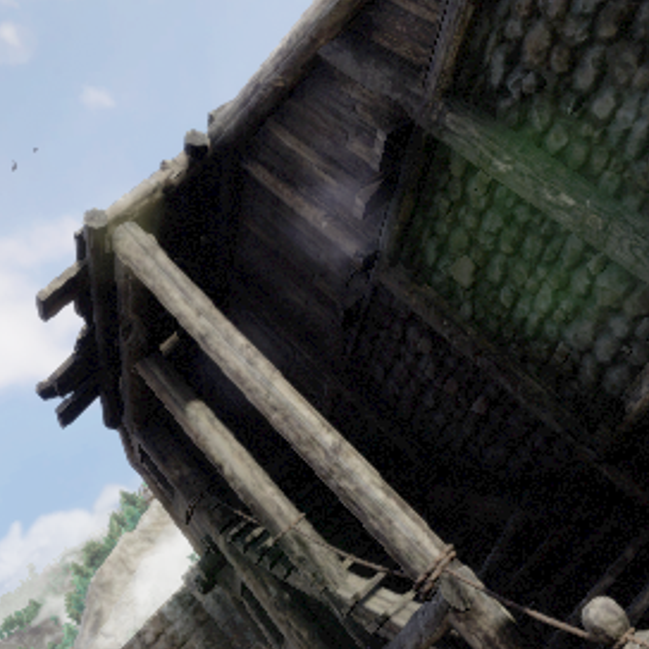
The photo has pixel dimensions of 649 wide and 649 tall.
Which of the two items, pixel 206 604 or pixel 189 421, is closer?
pixel 189 421

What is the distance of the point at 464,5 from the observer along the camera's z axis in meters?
6.20

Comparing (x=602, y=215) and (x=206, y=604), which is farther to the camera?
(x=206, y=604)

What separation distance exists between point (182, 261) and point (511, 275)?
566cm

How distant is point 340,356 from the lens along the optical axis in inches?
426

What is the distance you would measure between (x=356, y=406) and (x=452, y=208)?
13.2ft

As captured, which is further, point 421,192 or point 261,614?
point 261,614

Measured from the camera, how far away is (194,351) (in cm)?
1333

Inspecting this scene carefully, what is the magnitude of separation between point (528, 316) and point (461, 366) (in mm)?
1400

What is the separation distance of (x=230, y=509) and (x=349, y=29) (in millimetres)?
6937

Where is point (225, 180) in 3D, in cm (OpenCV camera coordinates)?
(-140, -204, 1041)

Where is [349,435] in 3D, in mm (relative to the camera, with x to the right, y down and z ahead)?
(305, 1594, 12026)

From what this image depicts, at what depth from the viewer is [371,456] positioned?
37.9 feet

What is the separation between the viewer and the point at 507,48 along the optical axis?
6271 mm

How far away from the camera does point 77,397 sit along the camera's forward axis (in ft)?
38.1

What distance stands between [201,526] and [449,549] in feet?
22.6

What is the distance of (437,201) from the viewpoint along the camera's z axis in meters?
7.88

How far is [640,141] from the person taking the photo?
19.3 ft

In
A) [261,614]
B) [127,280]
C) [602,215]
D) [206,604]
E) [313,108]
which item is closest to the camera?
[602,215]

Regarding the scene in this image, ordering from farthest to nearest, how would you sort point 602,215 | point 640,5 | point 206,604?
point 206,604
point 602,215
point 640,5

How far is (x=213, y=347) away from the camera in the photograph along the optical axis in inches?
326

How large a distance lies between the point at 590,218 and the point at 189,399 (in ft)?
19.3

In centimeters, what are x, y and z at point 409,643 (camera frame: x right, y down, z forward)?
(75, 302, 811)
